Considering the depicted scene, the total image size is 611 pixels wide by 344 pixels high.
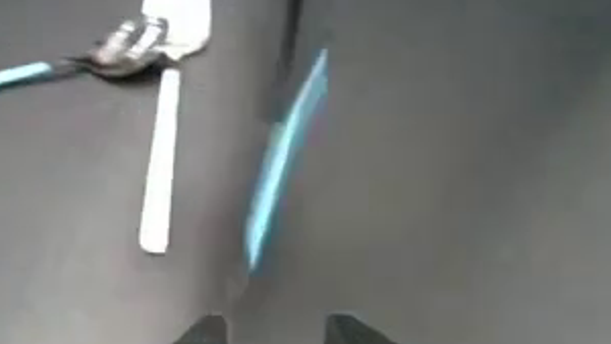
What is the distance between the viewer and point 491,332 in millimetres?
344

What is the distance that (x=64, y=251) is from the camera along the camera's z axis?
0.324 meters

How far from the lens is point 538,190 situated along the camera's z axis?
15.41 inches

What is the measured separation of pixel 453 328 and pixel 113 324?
0.171 meters

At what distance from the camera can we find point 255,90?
0.392 metres

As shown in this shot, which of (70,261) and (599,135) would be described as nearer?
(70,261)

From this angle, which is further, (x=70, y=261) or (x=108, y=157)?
(x=108, y=157)

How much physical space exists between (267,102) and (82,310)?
160 millimetres

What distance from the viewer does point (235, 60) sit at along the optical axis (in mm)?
400

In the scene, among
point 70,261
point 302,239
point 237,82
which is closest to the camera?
point 70,261

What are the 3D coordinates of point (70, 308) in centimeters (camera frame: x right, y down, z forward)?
(-11.6, 6.7, 31.0)

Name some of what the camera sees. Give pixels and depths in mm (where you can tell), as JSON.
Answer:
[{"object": "silver spoon", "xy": [161, 129], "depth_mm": 368}, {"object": "held spoon", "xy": [282, 159]}]

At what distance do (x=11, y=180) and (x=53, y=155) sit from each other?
0.027 m

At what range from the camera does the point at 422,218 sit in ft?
1.213

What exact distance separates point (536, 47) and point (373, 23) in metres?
0.103

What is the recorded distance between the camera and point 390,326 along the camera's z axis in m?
0.336

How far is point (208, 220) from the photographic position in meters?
0.347

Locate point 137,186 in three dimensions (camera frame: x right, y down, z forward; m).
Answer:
(-0.091, 0.007, 0.349)
